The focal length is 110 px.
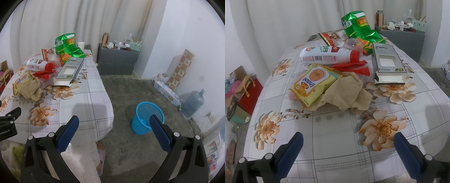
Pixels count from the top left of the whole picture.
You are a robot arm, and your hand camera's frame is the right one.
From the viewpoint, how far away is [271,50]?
985 mm

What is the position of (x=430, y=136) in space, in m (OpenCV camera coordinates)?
(0.186, 0.086, 0.149)

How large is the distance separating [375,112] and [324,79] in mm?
126

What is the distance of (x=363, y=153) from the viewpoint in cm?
16.2

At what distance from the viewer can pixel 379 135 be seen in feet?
0.58

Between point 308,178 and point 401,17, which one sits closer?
point 308,178

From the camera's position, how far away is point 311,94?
0.22 meters

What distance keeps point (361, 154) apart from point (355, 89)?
12.3cm

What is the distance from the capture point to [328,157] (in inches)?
6.62

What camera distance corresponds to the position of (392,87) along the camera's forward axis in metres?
0.25

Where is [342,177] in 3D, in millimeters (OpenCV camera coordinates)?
(5, 141, 143)

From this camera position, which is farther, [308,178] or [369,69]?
[369,69]

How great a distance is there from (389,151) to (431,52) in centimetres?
139.7

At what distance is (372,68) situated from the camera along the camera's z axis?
1.059 feet

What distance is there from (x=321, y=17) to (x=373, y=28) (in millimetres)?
530

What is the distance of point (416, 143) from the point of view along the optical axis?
0.15 metres

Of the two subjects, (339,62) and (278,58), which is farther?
(278,58)
